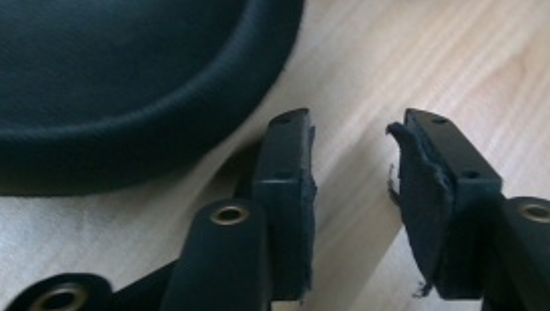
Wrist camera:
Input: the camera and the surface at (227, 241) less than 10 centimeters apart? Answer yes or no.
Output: Yes
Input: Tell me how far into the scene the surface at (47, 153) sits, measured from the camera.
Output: Approx. 7.7 centimeters
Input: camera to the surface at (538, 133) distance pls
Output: Approx. 11.4 centimeters
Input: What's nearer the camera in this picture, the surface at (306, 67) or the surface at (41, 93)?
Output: The surface at (41, 93)
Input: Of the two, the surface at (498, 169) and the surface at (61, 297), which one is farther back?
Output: The surface at (498, 169)
